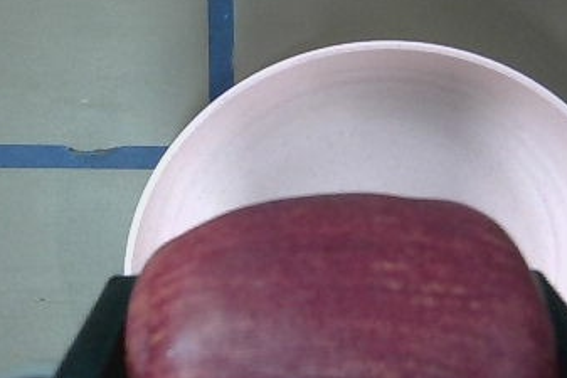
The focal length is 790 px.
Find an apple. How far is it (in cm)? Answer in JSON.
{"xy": [340, 357], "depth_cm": 10.6}
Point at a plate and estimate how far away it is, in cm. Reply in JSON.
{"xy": [396, 118], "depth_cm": 29.8}
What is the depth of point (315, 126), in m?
0.300
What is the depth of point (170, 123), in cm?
31.3
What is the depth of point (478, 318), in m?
0.110
